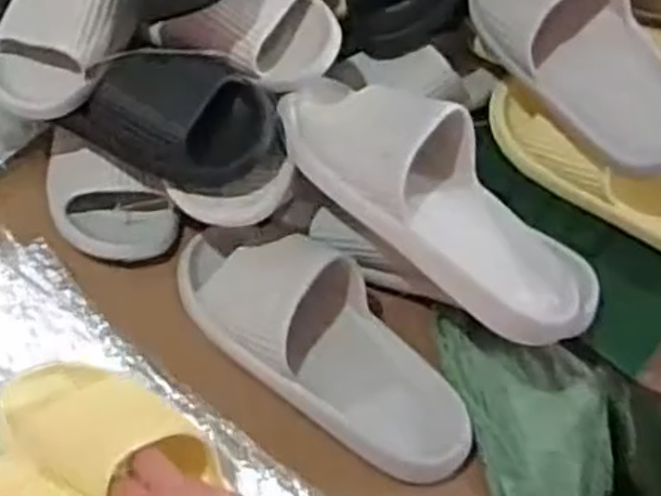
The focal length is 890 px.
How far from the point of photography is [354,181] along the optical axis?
0.651m

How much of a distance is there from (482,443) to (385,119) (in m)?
0.250

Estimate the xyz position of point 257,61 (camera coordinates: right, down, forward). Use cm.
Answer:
(-6.0, -15.2, 72.0)

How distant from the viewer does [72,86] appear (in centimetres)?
69.5

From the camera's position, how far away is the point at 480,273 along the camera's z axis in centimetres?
66.3

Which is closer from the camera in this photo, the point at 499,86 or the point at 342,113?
the point at 342,113

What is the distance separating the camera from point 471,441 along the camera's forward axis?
654mm

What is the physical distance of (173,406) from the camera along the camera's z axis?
61.4 cm

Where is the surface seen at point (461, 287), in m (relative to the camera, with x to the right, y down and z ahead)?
(0.090, 0.027, 0.636)

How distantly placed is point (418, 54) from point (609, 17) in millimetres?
164

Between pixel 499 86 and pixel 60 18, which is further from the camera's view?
pixel 499 86

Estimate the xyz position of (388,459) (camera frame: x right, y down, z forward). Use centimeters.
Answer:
(4.0, 14.8, 63.7)

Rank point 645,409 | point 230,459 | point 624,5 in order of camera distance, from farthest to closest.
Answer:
1. point 645,409
2. point 624,5
3. point 230,459

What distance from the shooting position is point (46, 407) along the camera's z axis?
0.580 m

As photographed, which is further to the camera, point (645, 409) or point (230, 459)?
point (645, 409)

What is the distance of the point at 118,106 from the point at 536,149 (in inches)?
15.29

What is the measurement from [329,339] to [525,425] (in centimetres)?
15.5

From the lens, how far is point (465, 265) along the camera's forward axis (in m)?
0.668

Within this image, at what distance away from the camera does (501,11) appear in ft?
2.597

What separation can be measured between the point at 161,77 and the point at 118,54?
4.0 cm

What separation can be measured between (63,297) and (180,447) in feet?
0.596

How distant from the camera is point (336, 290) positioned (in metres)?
0.688

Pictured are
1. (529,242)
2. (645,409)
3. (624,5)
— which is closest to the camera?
(529,242)
